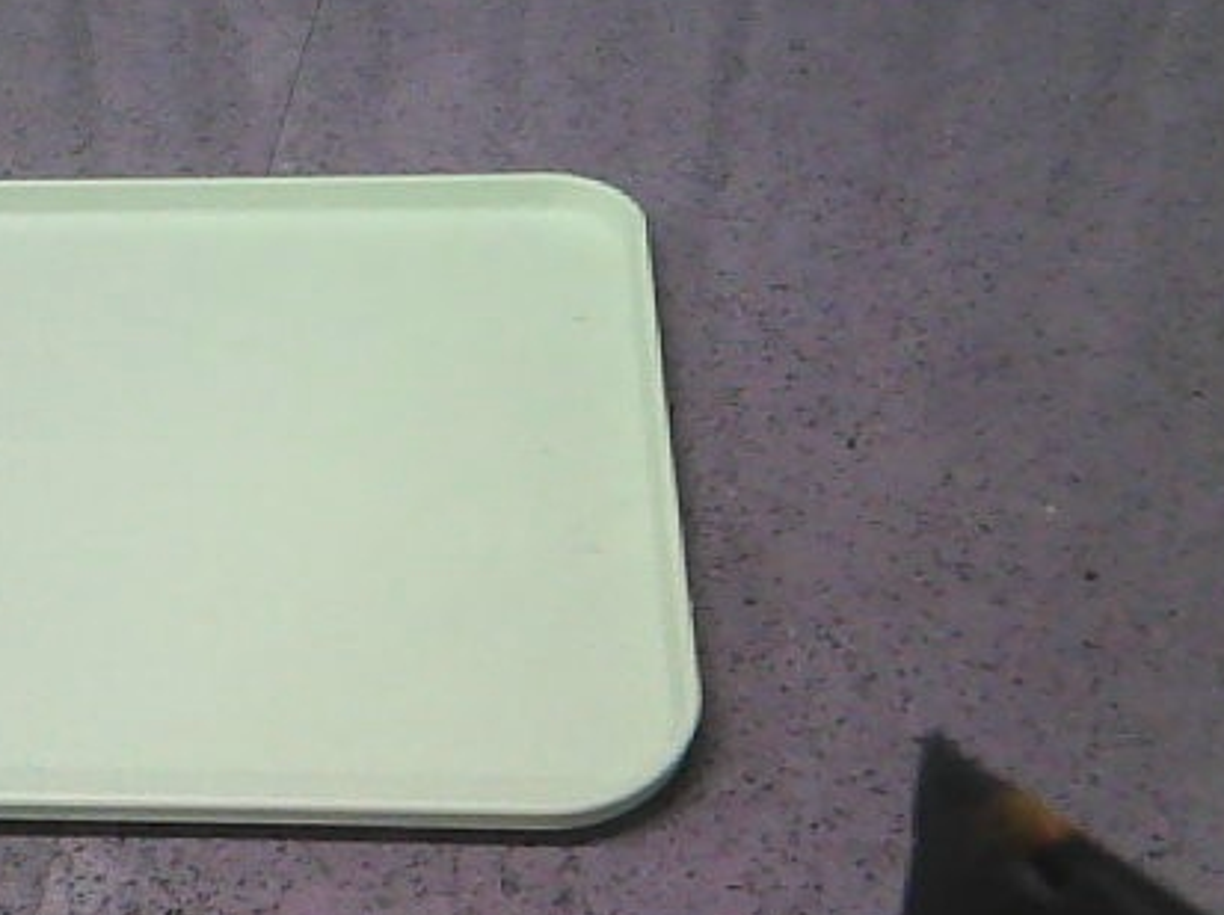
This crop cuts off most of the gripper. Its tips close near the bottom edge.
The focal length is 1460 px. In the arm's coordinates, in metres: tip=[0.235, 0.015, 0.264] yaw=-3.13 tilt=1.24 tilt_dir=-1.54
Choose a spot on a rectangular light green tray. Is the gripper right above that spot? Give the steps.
Rectangular light green tray: at (152, 498)
Spot straight below the gripper: below the image
Offset right in the image ≈ -0.080 m
Offset up in the image ≈ 0.229 m
Image right, in the arm's axes = (cos(yaw), sin(yaw)) = (cos(-3.13), sin(-3.13)) = (-1.000, -0.012)
Image up, in the arm's axes = (-sin(yaw), cos(yaw)) = (0.012, -1.000)
Move = offset right × image right + offset up × image up = -0.080 × (-1.000, -0.012) + 0.229 × (0.012, -1.000) = (0.083, -0.228) m
Target = tip + move = (0.235, 0.015) + (0.083, -0.228) = (0.318, -0.213) m
Length of the move = √(0.083² + (-0.228)²) = 0.243 m
Lined up (within 0.02 m)? 0.243 ≥ 0.02, so no
